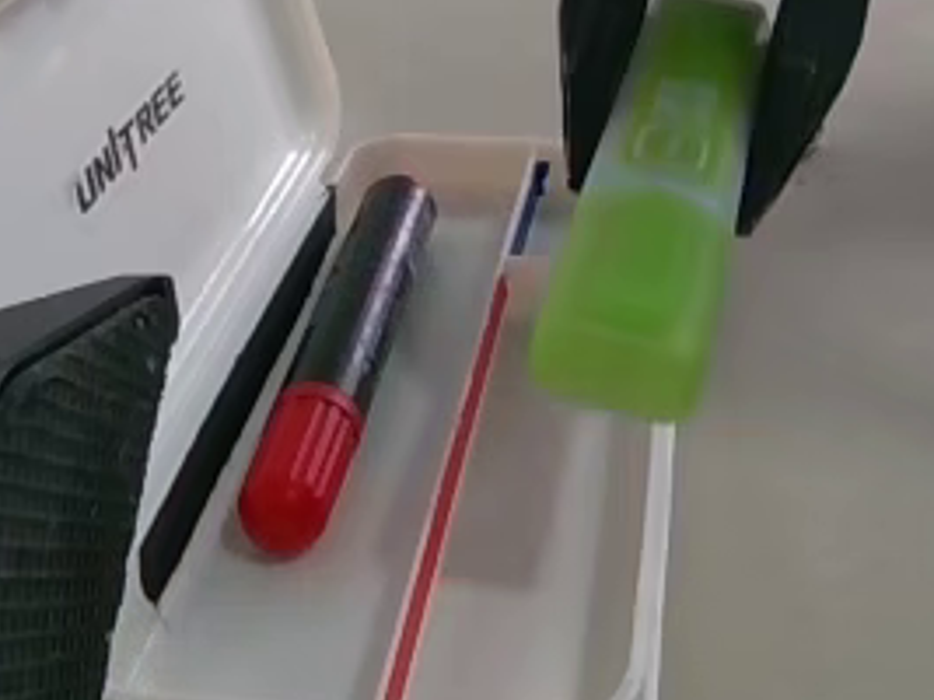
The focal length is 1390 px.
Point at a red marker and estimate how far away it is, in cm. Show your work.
Location: (313, 435)
Endpoints: (299, 350), (377, 381)
Size in the image = √((377 − 299)² + (381 − 350)²) = 84 px
Actual size ≈ 1.7 cm
Depth = focal length × actual size ÷ size in the image = 1390 × 1.7 ÷ 84 = 28.1 cm
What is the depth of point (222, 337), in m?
0.27
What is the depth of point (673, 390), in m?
0.22
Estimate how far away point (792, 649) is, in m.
0.23
